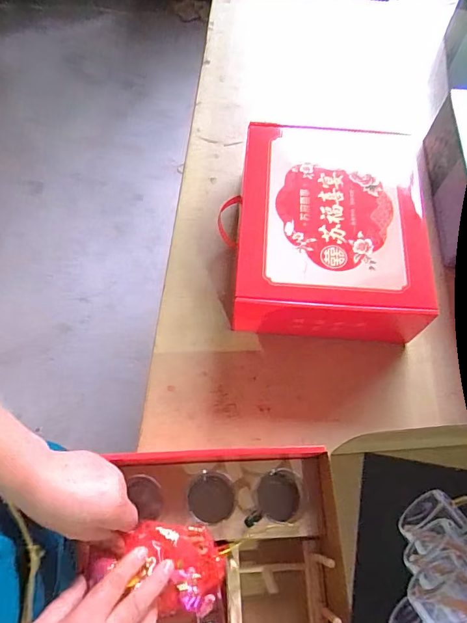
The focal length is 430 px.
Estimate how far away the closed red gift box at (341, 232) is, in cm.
69.2
